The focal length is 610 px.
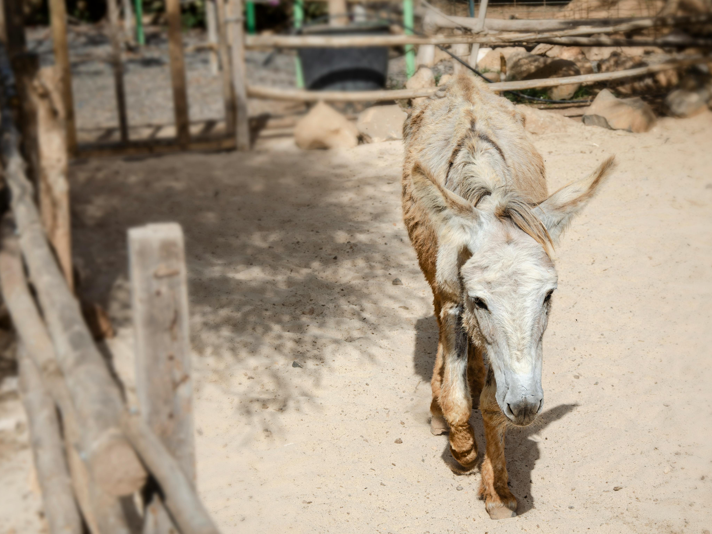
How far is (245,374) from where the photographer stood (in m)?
4.22

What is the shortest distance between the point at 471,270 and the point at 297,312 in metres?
2.46

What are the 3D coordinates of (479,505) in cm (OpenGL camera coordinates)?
(67, -129, -329)

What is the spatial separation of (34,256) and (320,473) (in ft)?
6.14

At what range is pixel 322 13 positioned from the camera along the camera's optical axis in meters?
14.6

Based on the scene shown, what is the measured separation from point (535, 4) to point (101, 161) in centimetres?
519

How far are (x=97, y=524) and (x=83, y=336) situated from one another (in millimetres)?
682

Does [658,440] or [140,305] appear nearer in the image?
[140,305]

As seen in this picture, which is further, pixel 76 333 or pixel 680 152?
pixel 680 152

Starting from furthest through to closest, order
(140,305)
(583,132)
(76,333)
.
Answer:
(583,132)
(76,333)
(140,305)

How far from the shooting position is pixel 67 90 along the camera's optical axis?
7.29 metres

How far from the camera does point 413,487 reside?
11.2 feet

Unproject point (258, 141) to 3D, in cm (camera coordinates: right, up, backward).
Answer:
(-128, 165, -806)

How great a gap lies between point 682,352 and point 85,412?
397cm

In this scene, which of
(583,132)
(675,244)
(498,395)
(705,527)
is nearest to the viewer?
(498,395)

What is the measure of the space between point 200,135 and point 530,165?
5896mm

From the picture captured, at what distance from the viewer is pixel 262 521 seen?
3.13 m

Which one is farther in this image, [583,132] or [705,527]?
[583,132]

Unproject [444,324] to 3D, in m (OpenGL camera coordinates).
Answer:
(0.50, -0.33, -3.45)

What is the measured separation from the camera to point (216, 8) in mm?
12470

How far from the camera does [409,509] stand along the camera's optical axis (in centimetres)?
325

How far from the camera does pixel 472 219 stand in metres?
2.76

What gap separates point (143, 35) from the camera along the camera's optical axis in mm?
14344
